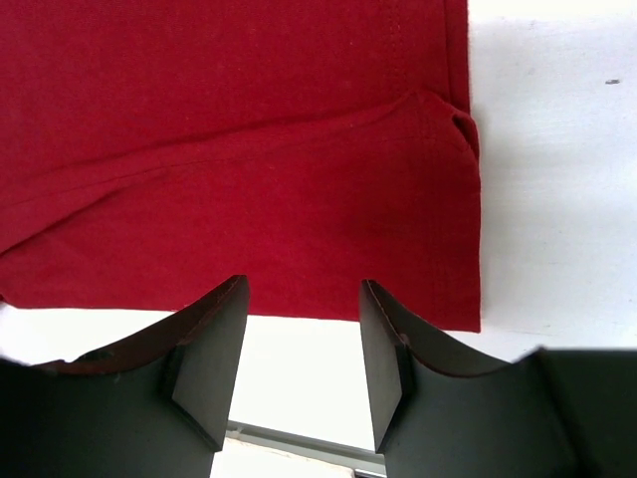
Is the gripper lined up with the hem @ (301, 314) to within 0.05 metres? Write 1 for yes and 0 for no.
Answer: 0
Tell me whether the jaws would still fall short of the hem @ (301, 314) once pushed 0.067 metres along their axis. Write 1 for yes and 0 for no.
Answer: 0
